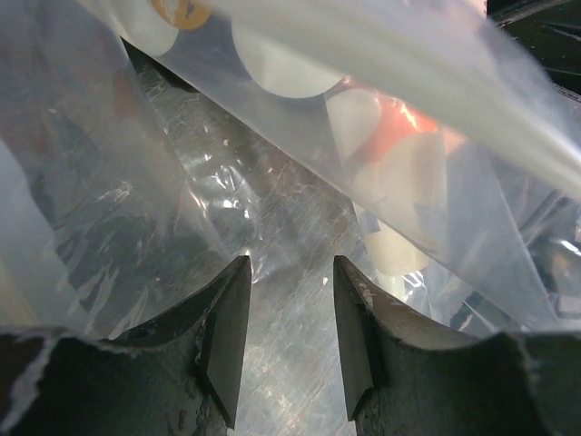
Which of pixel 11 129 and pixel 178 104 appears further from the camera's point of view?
pixel 178 104

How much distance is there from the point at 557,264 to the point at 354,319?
1.268 ft

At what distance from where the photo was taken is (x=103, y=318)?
13.2 cm

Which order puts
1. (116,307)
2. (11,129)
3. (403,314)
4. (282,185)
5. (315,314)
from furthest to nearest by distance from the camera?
1. (315,314)
2. (282,185)
3. (116,307)
4. (11,129)
5. (403,314)

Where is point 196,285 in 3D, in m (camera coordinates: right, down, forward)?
(-0.043, 0.030, 0.154)

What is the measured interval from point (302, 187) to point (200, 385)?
126 mm

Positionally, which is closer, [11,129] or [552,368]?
[552,368]

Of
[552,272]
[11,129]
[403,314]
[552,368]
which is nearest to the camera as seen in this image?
[552,368]

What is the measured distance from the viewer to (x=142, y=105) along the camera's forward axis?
0.13m

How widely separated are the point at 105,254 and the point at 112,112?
51mm

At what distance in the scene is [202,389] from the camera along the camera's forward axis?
7.1 cm

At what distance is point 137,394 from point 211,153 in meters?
0.11

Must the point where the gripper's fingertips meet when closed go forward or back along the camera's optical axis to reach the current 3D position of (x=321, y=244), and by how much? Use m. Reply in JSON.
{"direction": "forward", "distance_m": 0.048}

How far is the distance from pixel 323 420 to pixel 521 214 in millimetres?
285

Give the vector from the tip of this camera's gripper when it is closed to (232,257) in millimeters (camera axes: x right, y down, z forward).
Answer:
(-27, -1, 14)

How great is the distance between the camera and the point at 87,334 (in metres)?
0.13

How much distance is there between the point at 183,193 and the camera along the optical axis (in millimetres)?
145

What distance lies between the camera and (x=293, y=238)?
184 millimetres

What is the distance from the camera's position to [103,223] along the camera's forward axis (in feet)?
0.42

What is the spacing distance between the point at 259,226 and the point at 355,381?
9.1 cm

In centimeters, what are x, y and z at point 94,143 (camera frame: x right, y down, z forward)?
(-7.0, -2.6, 12.2)

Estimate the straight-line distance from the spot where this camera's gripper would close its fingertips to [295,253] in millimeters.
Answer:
38

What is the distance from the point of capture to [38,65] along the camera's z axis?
0.11 metres

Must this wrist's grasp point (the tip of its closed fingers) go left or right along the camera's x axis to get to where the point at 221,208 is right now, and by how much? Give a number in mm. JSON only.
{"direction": "left", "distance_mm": 31}

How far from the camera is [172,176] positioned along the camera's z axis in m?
0.14

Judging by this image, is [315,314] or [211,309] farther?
[315,314]

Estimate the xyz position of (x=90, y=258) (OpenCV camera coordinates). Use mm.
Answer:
(-74, 15, 127)
